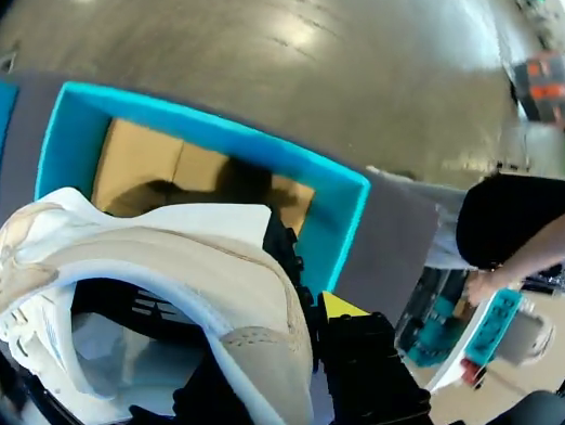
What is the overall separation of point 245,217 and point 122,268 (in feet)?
0.222

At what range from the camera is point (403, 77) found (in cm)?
118.7

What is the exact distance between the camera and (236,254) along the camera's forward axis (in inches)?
3.61

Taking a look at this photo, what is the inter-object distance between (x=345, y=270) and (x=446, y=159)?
1561mm

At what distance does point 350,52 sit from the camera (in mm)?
1091

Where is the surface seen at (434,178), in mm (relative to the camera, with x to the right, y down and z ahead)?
(1086, -245, 1362)

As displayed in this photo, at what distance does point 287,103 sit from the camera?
3.541ft

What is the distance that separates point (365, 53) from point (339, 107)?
0.465 m

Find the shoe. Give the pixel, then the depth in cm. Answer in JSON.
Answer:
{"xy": [158, 269], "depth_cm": 7.2}

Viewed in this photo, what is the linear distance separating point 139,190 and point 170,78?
985 mm

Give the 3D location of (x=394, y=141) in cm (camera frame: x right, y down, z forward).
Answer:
(68.7, -44.2, 124.2)

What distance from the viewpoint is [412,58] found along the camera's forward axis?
1.179m

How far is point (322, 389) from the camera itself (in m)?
0.444

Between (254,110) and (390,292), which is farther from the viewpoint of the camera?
(254,110)

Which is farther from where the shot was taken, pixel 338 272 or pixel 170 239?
pixel 338 272

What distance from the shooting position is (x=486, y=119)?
1.450 m

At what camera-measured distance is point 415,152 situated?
128.9 cm
